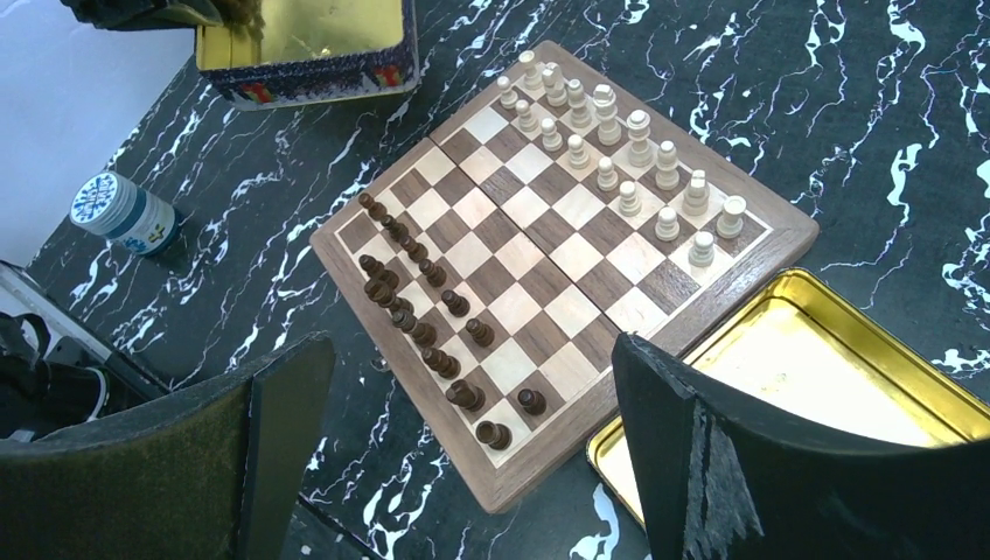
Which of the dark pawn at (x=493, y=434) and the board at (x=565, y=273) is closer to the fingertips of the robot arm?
dark pawn
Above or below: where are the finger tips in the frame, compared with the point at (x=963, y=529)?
above
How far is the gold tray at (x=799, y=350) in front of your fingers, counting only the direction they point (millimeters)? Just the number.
89
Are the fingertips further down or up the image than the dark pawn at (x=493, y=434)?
up
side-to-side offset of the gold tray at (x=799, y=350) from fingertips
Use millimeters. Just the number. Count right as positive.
202
